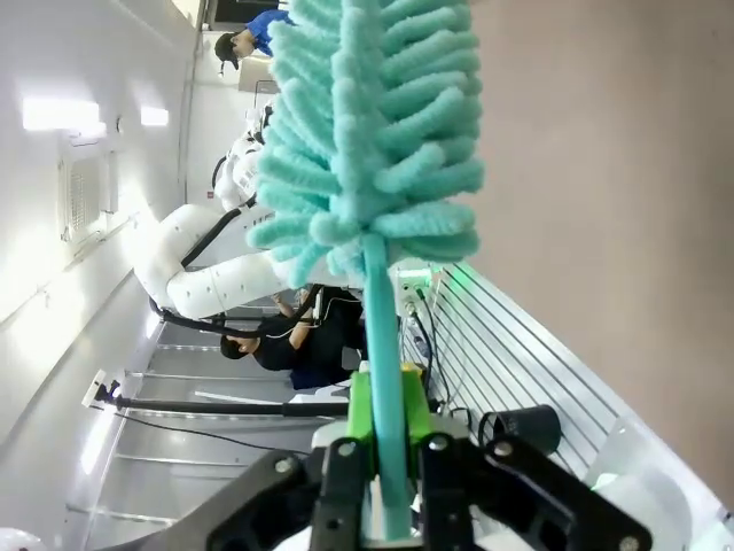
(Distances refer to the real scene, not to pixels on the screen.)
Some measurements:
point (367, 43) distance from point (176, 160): 229 in
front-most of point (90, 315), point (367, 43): Point (367, 43)
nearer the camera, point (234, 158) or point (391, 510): Point (391, 510)
